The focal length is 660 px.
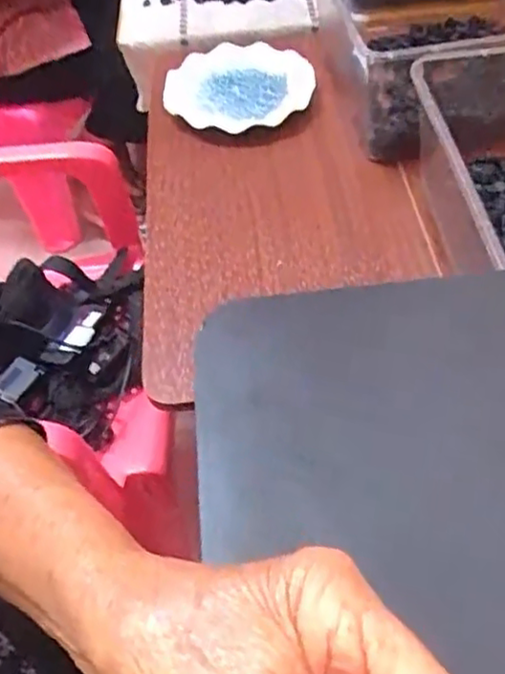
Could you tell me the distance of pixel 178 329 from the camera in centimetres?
62.6

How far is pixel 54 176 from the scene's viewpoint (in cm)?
140.1

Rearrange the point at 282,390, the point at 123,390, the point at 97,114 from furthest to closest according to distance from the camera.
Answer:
the point at 97,114, the point at 123,390, the point at 282,390

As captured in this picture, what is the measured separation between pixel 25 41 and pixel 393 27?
0.68 meters

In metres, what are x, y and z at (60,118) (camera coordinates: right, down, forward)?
(-0.377, -0.431, 1.281)

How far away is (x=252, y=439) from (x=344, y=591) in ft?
0.73

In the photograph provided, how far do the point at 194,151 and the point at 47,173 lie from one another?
708 millimetres

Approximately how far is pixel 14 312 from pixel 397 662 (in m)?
0.74

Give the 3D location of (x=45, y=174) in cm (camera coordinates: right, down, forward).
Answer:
(-44.5, -35.0, 140.6)

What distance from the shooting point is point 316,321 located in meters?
0.36

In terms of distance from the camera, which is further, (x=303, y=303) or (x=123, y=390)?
(x=123, y=390)

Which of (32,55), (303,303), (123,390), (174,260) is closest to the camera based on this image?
(303,303)

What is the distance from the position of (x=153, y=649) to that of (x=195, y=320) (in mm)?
456

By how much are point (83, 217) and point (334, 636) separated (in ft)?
4.58

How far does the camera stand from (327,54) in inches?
35.42

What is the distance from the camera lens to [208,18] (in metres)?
1.10

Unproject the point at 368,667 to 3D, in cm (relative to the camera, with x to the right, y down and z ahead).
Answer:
(3.2, 9.0, 18.6)

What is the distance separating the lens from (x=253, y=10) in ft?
3.36

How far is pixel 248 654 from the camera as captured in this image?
7.41 inches

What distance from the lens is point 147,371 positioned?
0.60 metres

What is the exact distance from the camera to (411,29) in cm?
108.6

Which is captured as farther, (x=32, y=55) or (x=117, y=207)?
(x=32, y=55)
